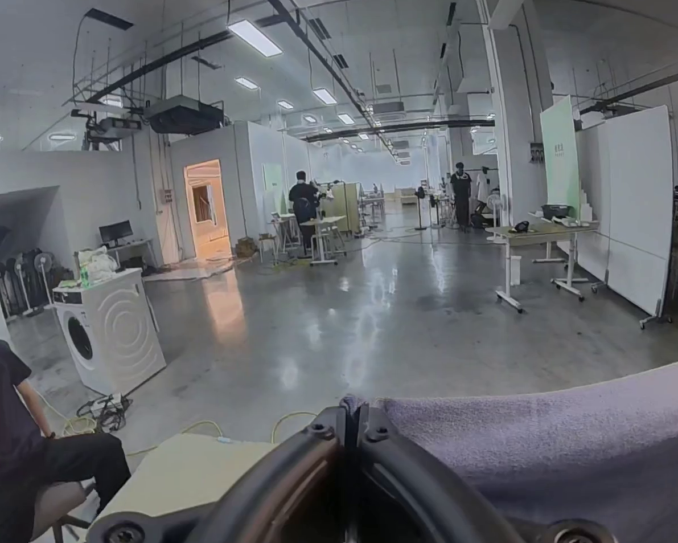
[INFO] lens-to-spot at (x=122, y=250) distance: 597 cm.
[INFO] the spot at (x=214, y=306) z distance from camera: 398 cm.
[INFO] depth reading for the floor at (x=320, y=329): 298 cm.
[INFO] farther from lens, the spot at (x=217, y=406) or the spot at (x=237, y=270): The spot at (x=237, y=270).
